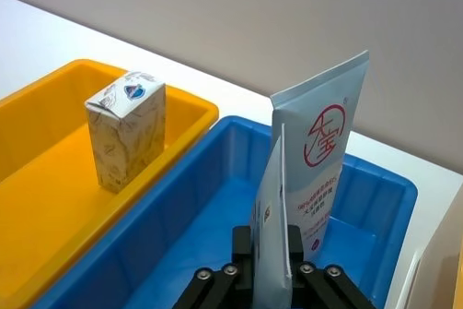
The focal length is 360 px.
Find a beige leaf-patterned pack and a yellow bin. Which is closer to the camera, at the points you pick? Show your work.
Beige leaf-patterned pack: pixel (124, 130), depth ≈ 27.0 cm
Yellow bin: pixel (12, 209), depth ≈ 32.3 cm
Depths: 27.0 < 32.3
Answer: beige leaf-patterned pack
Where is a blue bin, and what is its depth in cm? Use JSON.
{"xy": [169, 265], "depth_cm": 29.2}
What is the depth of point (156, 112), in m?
0.298
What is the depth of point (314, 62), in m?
0.401
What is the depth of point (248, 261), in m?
0.158
